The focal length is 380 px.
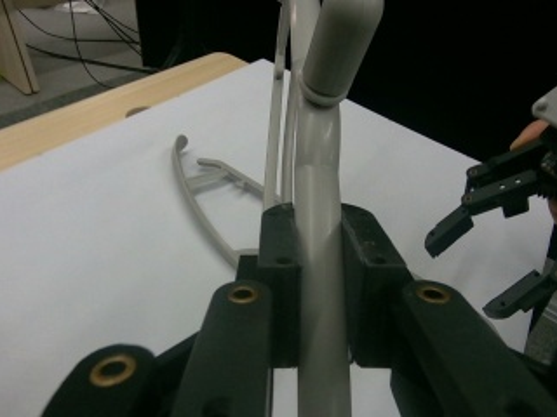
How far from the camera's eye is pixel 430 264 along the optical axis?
15.09 inches

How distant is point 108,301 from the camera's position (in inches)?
12.09

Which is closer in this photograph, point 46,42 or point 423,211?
point 423,211

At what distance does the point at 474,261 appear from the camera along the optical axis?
395 millimetres

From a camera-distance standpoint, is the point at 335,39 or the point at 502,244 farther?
the point at 502,244

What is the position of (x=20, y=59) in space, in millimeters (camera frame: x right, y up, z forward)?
(-1006, 580, 1473)

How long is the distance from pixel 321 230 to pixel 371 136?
0.463m

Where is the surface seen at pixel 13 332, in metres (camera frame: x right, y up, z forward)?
(-0.196, -0.092, 0.280)

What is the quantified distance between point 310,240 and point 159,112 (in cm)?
45.8

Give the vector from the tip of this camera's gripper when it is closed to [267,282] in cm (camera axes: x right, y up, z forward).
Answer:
(-1.4, -0.8, -3.7)

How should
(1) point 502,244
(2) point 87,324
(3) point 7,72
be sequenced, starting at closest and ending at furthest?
(2) point 87,324 → (1) point 502,244 → (3) point 7,72

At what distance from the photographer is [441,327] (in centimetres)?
6.1

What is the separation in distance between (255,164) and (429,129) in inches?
27.48

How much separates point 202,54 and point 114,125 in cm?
112.8

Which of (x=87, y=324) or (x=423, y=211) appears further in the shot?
(x=423, y=211)

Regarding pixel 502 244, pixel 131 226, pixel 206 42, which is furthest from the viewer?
pixel 206 42

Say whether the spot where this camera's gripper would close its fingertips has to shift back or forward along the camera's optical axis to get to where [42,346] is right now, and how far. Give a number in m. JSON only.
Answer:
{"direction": "forward", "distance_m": 0.163}

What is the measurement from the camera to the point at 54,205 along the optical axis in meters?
0.366

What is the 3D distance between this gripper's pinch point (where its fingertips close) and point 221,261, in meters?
0.248

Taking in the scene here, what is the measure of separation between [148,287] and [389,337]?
279mm

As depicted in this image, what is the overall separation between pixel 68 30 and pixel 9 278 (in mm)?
2165

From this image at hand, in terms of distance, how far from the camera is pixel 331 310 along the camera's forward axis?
3.49 inches

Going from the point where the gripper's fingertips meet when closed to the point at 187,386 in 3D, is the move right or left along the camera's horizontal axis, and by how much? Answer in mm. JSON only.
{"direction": "left", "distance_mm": 23}

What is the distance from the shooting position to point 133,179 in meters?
0.406

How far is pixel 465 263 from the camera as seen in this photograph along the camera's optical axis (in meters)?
0.392

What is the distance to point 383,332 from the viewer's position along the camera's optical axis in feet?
0.258

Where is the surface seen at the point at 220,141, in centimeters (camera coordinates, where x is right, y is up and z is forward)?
(-7.3, 8.4, 47.4)
